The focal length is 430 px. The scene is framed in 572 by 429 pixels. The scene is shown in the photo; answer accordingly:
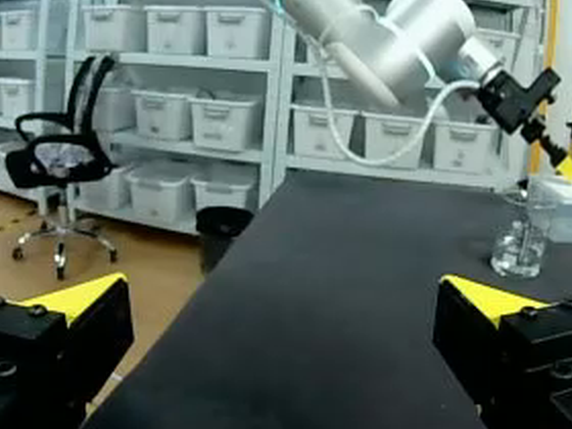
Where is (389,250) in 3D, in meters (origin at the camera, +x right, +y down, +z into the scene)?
(0.117, 0.043, 0.484)

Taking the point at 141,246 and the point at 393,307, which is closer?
the point at 393,307

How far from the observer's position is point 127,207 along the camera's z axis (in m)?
2.198

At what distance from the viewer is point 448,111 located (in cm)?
207.0

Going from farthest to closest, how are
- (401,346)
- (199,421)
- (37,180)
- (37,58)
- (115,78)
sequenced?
(115,78) > (37,58) > (37,180) > (401,346) > (199,421)

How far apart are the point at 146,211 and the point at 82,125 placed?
0.595 metres

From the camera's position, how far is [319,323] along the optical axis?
1.110 ft

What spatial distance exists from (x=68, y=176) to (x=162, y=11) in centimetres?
90.9

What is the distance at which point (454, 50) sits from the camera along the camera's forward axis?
1.586 feet

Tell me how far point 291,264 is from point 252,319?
0.361 feet

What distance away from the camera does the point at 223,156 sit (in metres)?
1.972

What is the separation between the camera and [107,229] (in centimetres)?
225.9

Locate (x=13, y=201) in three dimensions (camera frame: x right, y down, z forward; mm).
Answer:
(-1778, -7, 2428)

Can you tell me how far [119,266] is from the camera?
188.9 centimetres

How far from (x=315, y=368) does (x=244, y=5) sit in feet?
7.319

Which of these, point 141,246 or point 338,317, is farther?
point 141,246

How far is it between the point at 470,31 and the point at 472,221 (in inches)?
10.43

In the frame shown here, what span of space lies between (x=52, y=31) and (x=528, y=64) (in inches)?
103.23

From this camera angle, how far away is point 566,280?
0.398 meters

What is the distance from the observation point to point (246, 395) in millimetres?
253

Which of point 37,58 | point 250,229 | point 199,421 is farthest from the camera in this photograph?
point 37,58

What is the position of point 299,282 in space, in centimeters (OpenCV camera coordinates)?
(1.2, 6.4, 39.9)
